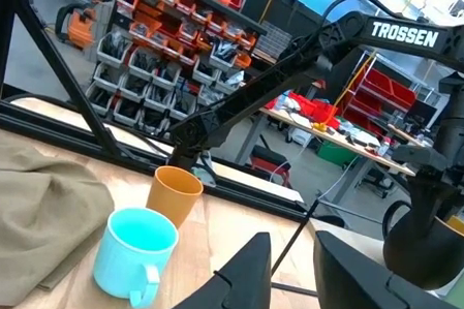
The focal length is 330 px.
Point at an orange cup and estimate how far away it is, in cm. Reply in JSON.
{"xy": [171, 182], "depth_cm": 54.4}
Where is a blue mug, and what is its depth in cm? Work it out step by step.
Position in the image: (148, 253)
Opposite edges: (116, 296), (150, 210)
Size in pixels = √((150 − 116)² + (296 − 210)²) = 92 px
Real size ≈ 11.3 cm
Distance from the camera = focal length × real size / size in pixels = 330 × 11.3 / 92 = 40.5 cm
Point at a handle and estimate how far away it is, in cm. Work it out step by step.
Position in the image: (141, 298)
Opposite edges: (135, 308), (156, 266)
Size in pixels = √((156 − 135)² + (308 − 266)²) = 47 px
Real size ≈ 5.6 cm
Distance from the camera = focal length × real size / size in pixels = 330 × 5.6 / 47 = 39.3 cm
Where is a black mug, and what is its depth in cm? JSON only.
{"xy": [426, 254], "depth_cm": 44.0}
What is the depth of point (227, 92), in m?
2.183
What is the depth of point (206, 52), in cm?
209.3
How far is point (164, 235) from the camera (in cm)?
43.7
